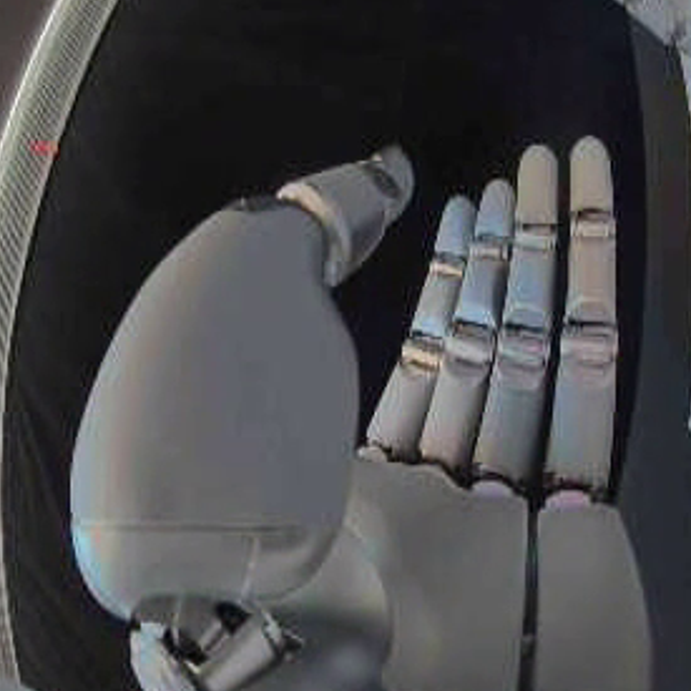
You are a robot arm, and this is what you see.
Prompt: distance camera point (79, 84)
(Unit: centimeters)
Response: 81.5 cm

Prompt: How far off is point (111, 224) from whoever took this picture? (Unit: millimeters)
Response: 686 mm

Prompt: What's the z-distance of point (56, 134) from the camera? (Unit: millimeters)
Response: 786 mm

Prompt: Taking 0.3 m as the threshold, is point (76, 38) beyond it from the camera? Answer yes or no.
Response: yes

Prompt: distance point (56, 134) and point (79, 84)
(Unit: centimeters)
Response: 17.6 cm

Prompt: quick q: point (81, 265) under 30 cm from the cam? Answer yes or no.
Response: no

